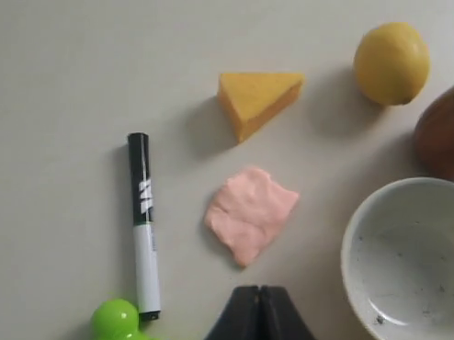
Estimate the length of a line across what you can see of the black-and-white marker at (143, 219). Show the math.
True size ≈ 14.4 cm
Endpoints: (138, 134), (150, 320)
Size in the image = √((150 - 138)² + (320 - 134)²) = 186 px
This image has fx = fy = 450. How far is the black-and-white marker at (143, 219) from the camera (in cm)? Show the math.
Depth = focal length × true size / size in the image = 450 × 14.4 / 186 = 34.8 cm
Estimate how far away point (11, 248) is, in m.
0.341
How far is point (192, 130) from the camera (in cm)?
38.1
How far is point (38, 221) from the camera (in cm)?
34.8
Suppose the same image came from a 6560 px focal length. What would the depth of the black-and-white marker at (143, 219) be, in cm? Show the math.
Depth = focal length × true size / size in the image = 6560 × 14.4 / 186 = 507.9 cm
